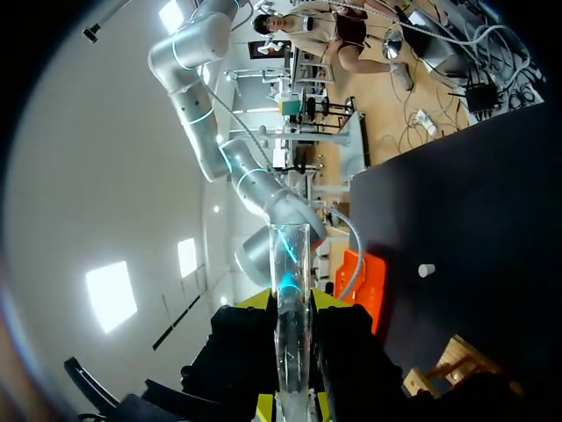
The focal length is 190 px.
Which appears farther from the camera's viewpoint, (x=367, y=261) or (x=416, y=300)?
(x=367, y=261)

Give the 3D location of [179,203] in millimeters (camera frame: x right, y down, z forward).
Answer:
(-1837, -276, 2699)

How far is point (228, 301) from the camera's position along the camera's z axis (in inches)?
187.72

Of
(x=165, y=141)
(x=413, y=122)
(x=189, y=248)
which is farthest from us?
(x=189, y=248)

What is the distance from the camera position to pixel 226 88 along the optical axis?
422.2 centimetres

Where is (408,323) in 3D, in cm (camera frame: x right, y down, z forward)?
(24.3, 21.3, 28.2)

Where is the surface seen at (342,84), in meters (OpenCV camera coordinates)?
(0.844, -2.214, 2.379)

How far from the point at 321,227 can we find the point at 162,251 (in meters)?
2.603

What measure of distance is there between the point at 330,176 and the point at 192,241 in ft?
9.438

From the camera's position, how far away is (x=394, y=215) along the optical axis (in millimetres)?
375

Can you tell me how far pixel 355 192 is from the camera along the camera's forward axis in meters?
0.611

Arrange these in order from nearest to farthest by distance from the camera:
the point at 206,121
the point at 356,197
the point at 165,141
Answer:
the point at 206,121, the point at 356,197, the point at 165,141

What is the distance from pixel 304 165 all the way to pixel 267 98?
112.84 inches

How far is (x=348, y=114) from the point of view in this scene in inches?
83.15

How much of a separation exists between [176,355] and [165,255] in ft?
5.158

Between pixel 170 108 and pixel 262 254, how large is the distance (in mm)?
3048

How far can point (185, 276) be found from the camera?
2733 mm

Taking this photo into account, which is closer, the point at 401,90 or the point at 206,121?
the point at 206,121

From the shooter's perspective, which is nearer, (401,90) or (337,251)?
(401,90)

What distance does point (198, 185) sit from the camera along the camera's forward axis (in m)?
3.431

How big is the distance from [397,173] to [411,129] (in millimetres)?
1195

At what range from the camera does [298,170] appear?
4320 millimetres

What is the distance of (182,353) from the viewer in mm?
2005
